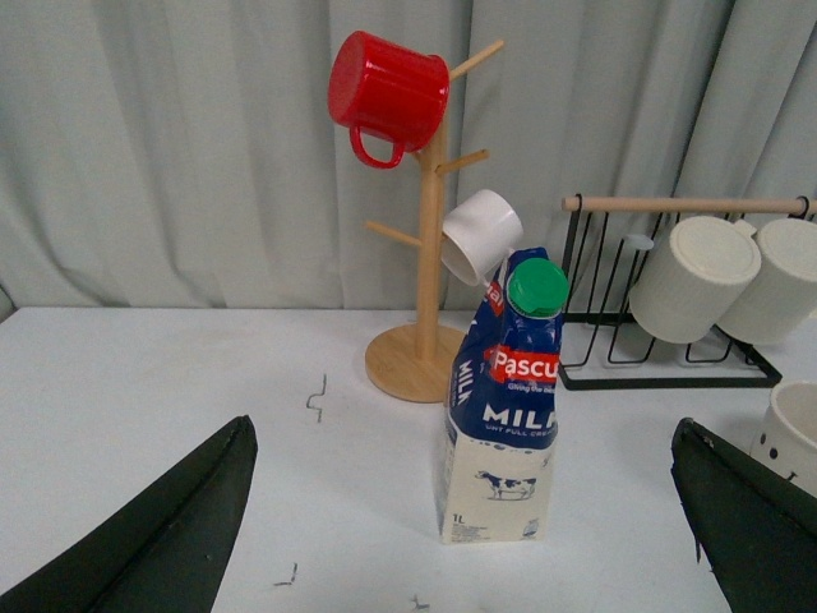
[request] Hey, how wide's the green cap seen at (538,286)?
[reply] 3.0 cm
